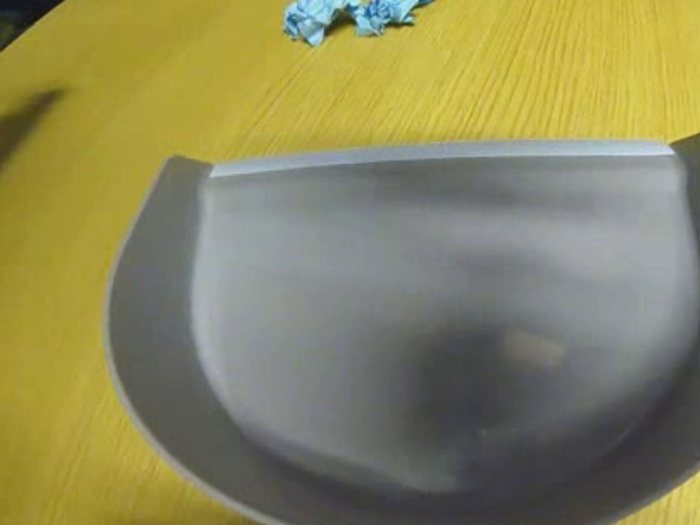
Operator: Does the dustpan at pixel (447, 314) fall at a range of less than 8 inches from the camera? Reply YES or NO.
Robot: YES
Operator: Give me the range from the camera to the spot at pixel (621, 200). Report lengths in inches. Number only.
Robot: 6.5
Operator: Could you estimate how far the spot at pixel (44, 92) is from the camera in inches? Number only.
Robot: 14.8
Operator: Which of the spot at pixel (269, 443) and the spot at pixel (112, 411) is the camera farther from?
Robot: spot at pixel (112, 411)
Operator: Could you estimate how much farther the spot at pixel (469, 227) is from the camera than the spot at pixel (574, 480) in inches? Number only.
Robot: 1.6
